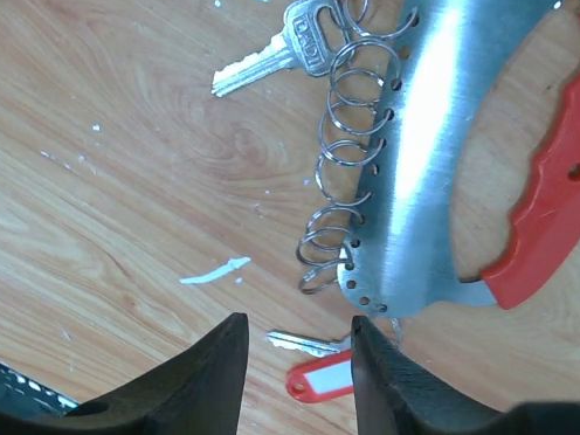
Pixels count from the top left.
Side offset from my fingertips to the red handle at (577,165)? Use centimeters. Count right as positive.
10.0

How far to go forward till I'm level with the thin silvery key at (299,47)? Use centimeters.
7.8

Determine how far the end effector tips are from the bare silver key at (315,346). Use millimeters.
61

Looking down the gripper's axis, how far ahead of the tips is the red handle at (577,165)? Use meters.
0.052

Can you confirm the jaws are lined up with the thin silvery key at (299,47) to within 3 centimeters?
no

